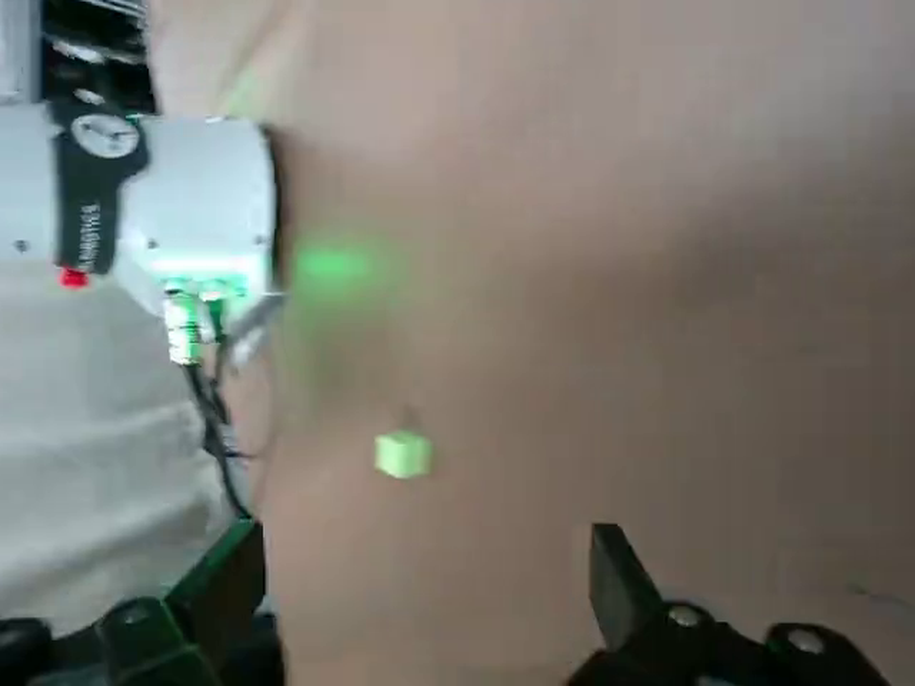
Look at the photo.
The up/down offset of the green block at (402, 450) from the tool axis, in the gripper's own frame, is 2.7 centimeters down.
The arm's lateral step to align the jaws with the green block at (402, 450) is 2.7 centimeters left.
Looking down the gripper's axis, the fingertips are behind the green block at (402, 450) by 15.9 centimeters.
